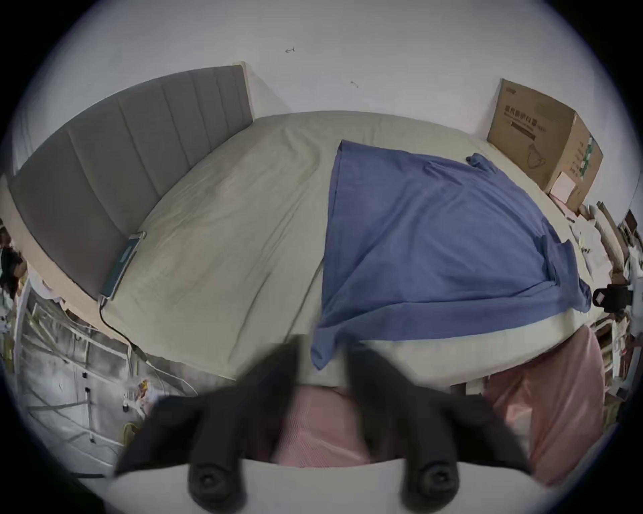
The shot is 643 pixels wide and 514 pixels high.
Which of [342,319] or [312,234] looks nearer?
[342,319]

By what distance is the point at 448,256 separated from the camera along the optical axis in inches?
9.11

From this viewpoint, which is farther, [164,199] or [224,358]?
[164,199]

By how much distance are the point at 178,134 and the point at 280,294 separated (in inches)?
24.08

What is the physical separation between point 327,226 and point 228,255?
0.15 meters

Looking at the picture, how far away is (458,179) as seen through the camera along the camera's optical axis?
0.36 meters

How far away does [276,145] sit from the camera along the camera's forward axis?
0.51 metres

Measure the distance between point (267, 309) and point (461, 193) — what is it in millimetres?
440

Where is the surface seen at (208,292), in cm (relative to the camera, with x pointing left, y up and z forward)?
(14.8, -4.5, 21.9)

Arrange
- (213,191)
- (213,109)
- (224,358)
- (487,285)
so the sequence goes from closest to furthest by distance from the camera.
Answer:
(224,358)
(487,285)
(213,191)
(213,109)

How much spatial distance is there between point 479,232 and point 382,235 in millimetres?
195

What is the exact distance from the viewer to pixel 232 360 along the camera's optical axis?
16.9 centimetres

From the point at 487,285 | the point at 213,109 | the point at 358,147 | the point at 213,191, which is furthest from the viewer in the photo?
the point at 213,109

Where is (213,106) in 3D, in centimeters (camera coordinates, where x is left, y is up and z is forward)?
(42.7, 59.6, 50.9)

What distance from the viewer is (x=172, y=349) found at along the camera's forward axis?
17.1 centimetres

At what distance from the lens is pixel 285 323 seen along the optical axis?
194mm

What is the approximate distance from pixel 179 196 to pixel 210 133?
0.37 metres

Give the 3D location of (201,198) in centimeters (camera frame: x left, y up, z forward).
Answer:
(26.8, 13.2, 35.7)

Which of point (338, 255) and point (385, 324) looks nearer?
point (385, 324)

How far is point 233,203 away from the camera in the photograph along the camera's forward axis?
331 millimetres

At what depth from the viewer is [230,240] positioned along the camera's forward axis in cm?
27.3

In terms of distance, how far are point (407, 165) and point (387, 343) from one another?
15.51 inches

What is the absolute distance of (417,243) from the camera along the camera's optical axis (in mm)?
247
